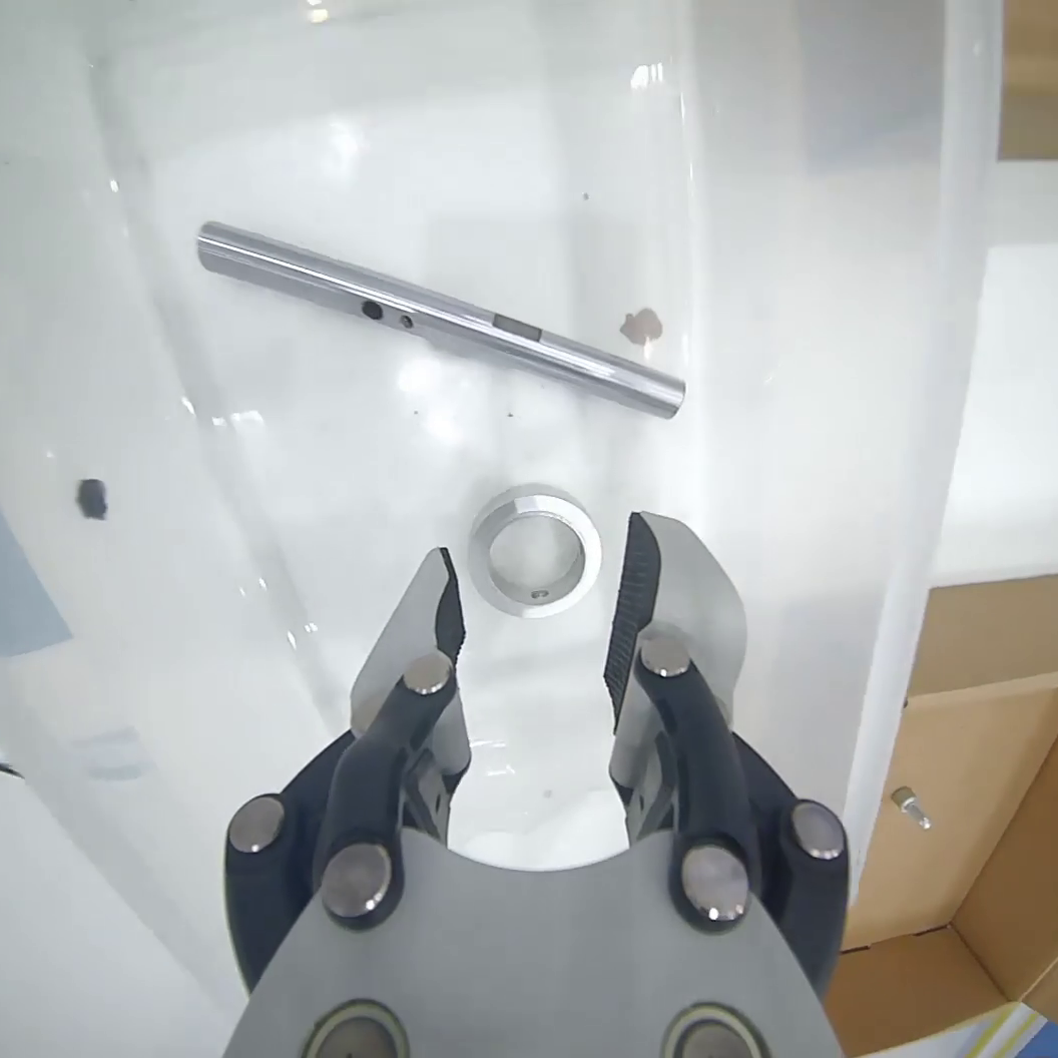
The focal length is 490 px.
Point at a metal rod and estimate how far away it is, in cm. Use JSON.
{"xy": [229, 251], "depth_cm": 14.1}
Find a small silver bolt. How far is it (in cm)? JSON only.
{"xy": [255, 825], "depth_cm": 6.7}
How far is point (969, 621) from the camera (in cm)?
20.4
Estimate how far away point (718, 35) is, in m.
0.141
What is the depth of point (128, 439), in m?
0.162
